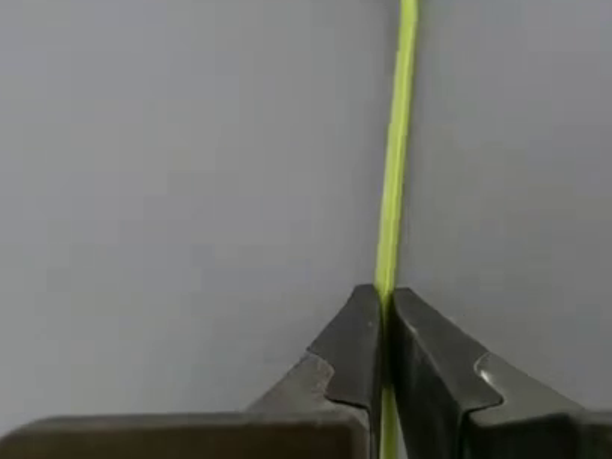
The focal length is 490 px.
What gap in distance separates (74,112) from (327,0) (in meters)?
0.08

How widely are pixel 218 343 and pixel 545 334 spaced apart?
2.97 inches

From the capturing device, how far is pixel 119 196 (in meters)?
0.14

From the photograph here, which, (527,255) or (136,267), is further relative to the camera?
(136,267)

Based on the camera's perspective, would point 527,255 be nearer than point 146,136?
Yes

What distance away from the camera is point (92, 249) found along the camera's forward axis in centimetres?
13.8

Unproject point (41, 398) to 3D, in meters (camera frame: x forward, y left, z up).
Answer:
(0.136, 0.072, -0.046)

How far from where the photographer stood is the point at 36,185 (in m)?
0.15

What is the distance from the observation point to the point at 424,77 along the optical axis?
0.376ft

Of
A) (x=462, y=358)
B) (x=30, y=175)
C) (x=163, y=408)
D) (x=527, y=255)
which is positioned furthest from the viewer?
(x=30, y=175)

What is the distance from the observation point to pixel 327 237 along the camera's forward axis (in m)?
0.12

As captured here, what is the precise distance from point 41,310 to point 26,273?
0.041ft

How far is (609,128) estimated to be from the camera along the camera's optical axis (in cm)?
9.9

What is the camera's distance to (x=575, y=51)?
104 millimetres

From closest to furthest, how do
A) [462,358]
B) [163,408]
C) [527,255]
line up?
[462,358] < [527,255] < [163,408]

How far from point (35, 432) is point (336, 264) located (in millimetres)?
83

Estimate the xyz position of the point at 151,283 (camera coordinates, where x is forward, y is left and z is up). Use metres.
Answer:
(0.130, 0.040, -0.014)

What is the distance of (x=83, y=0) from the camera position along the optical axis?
153 mm

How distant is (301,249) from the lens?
0.388ft

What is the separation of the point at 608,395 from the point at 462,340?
41 mm

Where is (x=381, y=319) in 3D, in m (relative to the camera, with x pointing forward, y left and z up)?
(0.089, -0.014, -0.017)

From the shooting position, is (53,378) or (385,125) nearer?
(385,125)

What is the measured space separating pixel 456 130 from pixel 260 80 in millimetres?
52
